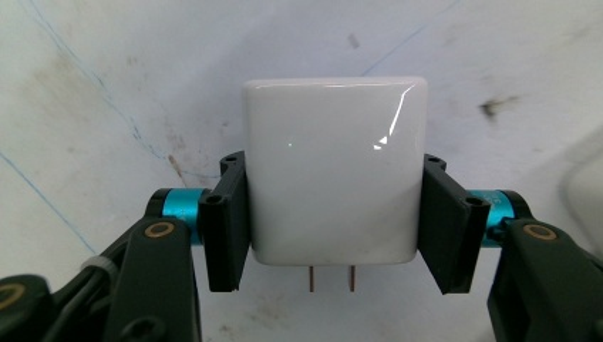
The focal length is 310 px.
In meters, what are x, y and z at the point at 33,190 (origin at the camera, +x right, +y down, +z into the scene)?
(-0.116, 0.008, 0.132)

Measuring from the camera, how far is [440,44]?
11.5cm

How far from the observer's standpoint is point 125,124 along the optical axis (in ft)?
0.41

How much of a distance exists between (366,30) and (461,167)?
6.5cm

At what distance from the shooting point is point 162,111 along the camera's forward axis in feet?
0.41

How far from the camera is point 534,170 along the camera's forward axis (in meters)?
0.12

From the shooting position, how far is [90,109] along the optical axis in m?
0.12

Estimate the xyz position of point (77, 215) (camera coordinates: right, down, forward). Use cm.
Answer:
(-9.7, 1.9, 13.3)

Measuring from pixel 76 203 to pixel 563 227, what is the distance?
20.4cm

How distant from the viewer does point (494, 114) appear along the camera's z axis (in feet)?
0.39

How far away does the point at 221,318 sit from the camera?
138 millimetres

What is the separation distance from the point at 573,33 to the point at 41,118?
209 mm

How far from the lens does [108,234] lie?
13.4 cm

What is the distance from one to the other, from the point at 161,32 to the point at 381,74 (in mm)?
87

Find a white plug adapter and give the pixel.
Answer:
[334, 171]
